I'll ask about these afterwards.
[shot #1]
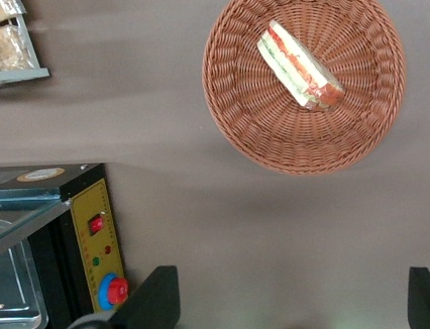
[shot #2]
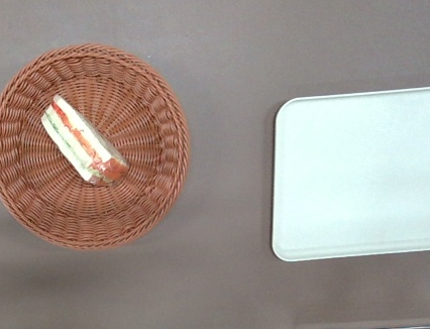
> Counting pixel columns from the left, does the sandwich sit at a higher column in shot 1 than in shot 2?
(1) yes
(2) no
1
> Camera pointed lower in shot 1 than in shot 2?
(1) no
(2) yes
2
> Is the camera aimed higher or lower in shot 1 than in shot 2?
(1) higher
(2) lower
2
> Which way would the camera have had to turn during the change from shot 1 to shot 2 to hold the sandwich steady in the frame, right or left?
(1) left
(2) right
1
